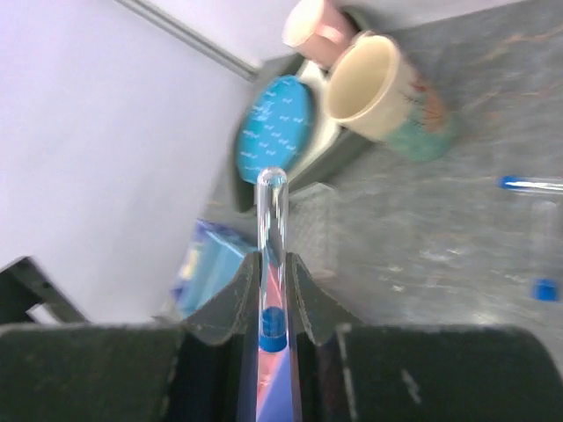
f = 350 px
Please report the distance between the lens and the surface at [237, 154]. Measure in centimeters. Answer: The surface at [237, 154] sits about 70 centimeters away.
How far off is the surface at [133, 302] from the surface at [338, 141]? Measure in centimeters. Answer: They're about 73 centimeters apart.
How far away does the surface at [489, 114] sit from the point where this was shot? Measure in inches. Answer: Close to 15 inches.
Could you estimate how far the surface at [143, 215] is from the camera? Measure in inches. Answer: It's about 35 inches away.
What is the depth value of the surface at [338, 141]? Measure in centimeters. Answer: It's roughly 46 centimeters from the lens.
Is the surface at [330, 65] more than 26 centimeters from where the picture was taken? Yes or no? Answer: yes
